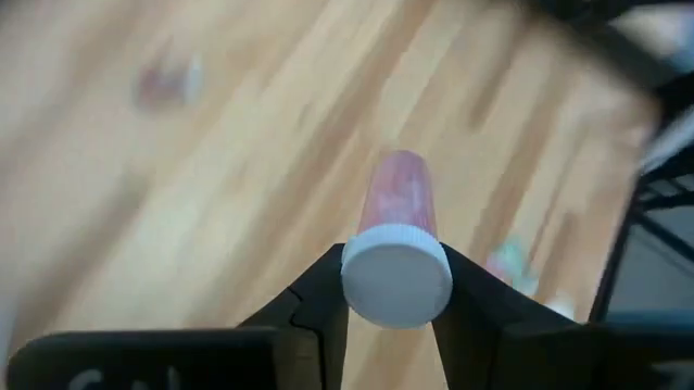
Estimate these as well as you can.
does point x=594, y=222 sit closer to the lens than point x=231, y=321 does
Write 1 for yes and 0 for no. 0
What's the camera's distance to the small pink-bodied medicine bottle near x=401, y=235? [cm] ~7.8cm.
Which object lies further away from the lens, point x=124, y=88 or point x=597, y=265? Point x=597, y=265.
